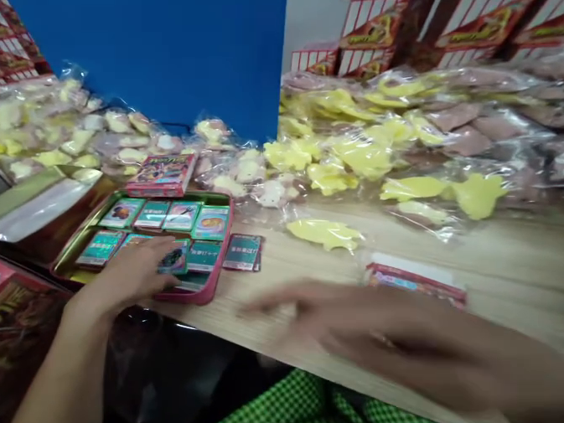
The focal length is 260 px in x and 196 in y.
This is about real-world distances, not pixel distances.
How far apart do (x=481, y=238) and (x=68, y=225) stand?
2.374ft

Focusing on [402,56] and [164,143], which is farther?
[402,56]

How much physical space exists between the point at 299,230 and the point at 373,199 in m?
0.188

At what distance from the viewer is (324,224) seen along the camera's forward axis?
0.478m

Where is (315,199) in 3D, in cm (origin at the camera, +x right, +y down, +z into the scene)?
(6.1, -3.4, 56.3)

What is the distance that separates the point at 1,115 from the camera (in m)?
0.483

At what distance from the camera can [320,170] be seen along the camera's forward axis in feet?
1.805

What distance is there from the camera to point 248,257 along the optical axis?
0.441m

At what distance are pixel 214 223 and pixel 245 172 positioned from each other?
0.517ft

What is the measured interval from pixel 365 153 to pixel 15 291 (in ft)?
1.842

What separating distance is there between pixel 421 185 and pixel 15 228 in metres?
0.774

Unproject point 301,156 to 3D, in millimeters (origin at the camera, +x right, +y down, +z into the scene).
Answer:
(36, -152, 572)

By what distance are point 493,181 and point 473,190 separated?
42 mm

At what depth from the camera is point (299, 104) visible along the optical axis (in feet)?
2.108

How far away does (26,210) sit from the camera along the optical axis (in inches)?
17.48

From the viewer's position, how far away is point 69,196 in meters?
0.492

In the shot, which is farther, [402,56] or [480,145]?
[402,56]

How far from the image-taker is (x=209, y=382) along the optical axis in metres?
0.450

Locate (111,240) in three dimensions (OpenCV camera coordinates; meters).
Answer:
(-0.304, 0.071, 0.419)

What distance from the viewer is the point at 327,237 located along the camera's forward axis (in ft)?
1.530
